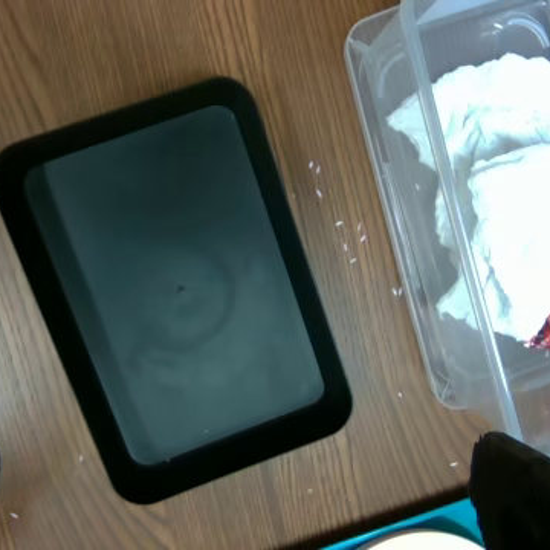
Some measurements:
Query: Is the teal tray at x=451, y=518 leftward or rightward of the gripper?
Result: Right
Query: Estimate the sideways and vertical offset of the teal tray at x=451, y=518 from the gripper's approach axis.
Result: Right 18.7 centimetres, then down 30.6 centimetres
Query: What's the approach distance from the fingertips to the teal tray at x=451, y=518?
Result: 22.2 centimetres
